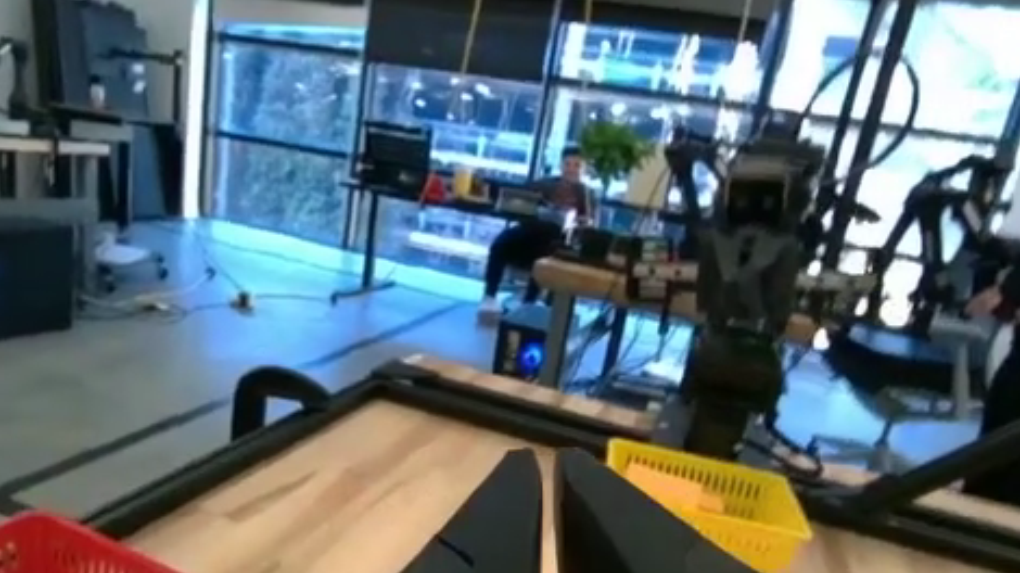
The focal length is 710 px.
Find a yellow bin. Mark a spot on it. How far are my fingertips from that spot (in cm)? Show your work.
Where the fingertips would meet: pixel (545, 481), depth ≈ 11.0 cm
Yellow bin: pixel (760, 532), depth ≈ 51.6 cm
Ahead = object depth - fingertip depth = 51.6 - 11.0 = 40.6 cm
Right of the fingertips ≈ 19.6 cm
Down from the fingertips ≈ 10.9 cm
Distance = √(ahead² + right² + down²) = √(40.6² + 19.6² + 10.9²) = 46.4 cm
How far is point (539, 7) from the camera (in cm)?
410.3
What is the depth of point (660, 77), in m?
3.975
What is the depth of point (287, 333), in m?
3.778
